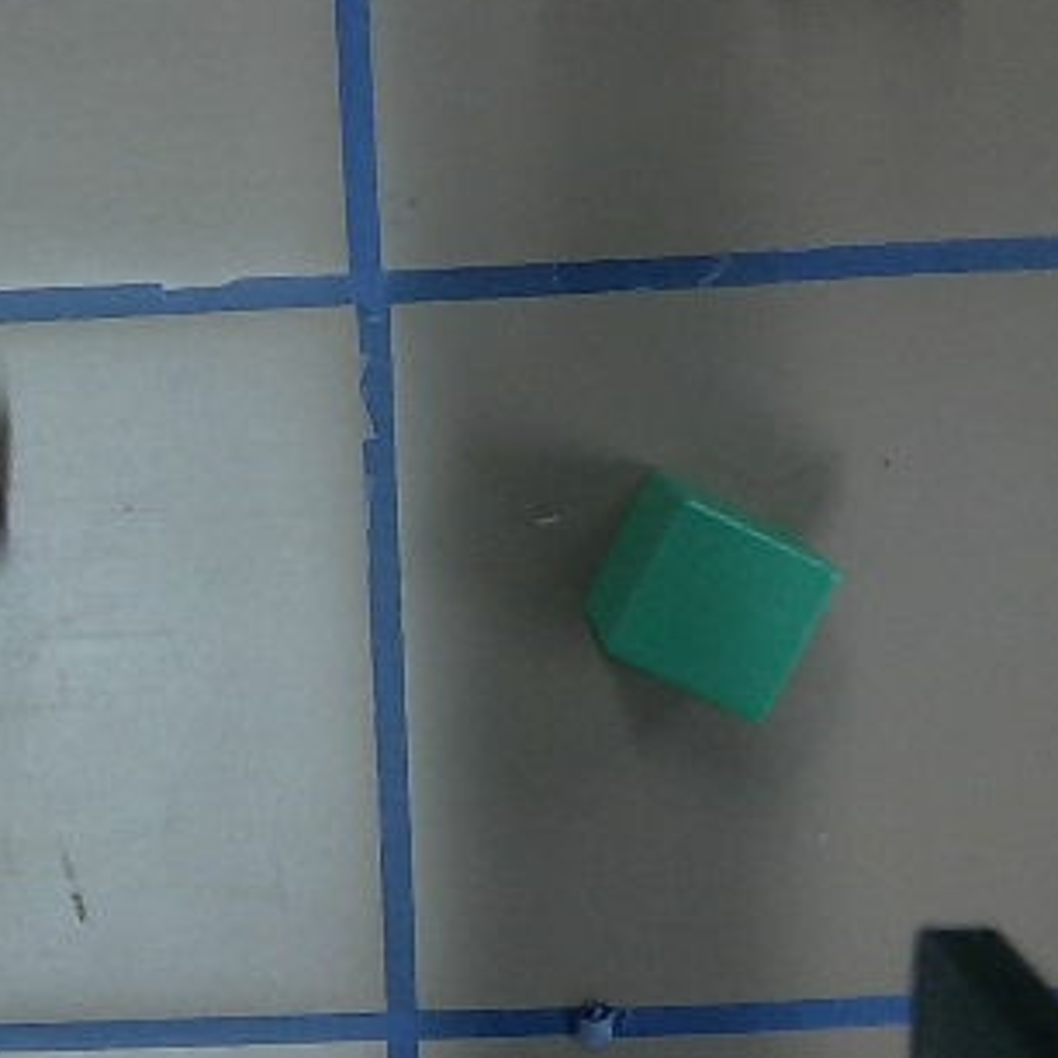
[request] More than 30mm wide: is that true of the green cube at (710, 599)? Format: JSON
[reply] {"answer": true}
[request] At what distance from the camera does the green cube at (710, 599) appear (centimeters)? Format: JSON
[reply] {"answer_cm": 45.0}
